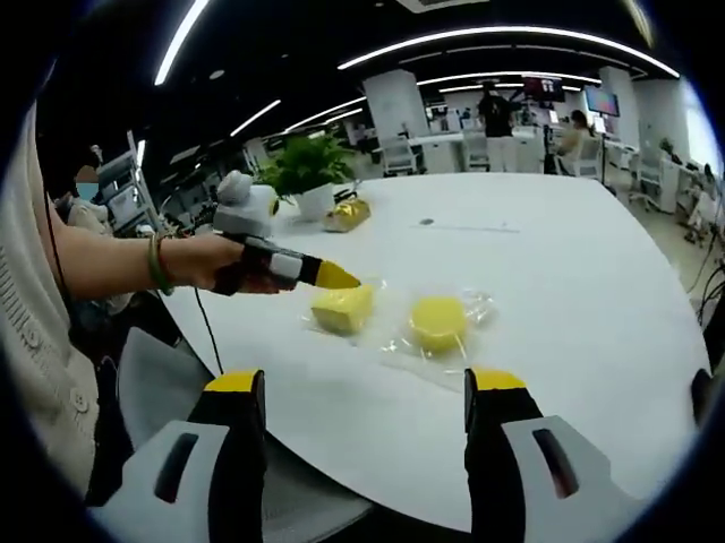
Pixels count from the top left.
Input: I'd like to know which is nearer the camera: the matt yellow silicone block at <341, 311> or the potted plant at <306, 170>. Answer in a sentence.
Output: The nearer to the camera, of the matt yellow silicone block at <341, 311> and the potted plant at <306, 170>, is the matt yellow silicone block.
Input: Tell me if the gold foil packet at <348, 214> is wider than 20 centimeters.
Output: no
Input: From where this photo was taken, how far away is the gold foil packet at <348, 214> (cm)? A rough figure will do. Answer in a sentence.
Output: The gold foil packet at <348, 214> appears at a camera distance of 72 centimeters.
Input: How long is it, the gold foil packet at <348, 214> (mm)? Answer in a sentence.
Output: The longest visible dimension of the gold foil packet at <348, 214> is 152 millimeters.
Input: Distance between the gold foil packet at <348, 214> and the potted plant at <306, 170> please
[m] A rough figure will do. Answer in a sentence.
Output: The actual distance between the gold foil packet at <348, 214> and the potted plant at <306, 170> is close to 0.23 meters.
